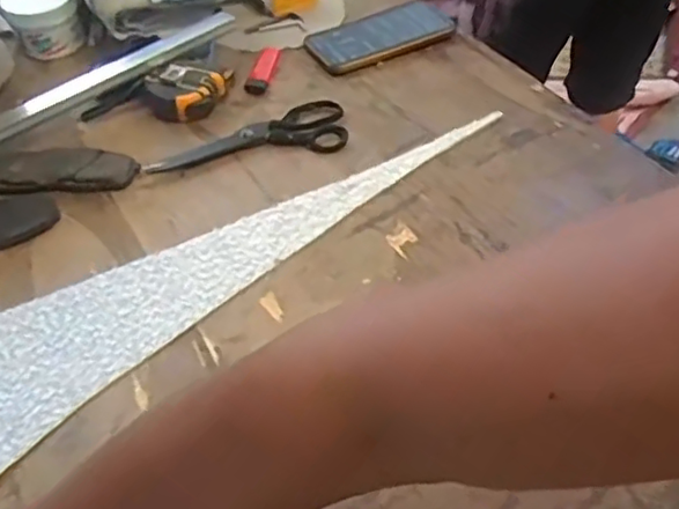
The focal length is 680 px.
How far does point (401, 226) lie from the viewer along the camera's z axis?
0.590 metres

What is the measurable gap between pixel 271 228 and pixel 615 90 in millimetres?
1195

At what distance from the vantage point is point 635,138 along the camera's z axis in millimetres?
2213

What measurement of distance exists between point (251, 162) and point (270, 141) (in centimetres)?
3.2

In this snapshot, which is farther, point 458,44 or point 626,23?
point 626,23

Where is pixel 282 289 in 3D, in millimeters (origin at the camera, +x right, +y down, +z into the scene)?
(-46, 28, 544)

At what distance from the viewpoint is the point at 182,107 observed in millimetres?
684

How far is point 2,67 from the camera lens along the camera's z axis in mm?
719

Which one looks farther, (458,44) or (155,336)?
(458,44)

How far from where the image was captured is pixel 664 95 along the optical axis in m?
2.231

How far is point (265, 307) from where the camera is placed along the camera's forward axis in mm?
533

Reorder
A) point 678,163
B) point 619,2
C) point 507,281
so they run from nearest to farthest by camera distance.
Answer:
point 507,281 < point 619,2 < point 678,163

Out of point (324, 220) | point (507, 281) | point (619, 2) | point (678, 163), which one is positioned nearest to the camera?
point (507, 281)

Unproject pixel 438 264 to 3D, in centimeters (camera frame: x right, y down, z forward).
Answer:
(8.2, 0.8, 56.0)

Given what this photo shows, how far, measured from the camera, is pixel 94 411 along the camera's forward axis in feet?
1.539

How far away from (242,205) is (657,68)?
6.845 feet

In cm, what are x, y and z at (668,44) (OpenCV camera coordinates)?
(111.0, -70.9, 228.5)

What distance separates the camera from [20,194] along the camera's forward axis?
62.1 centimetres

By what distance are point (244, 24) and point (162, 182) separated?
296mm

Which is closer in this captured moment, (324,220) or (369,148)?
(324,220)

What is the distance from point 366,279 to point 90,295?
0.221m

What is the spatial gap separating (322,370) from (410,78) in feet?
1.848

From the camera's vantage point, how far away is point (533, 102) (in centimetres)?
71.0
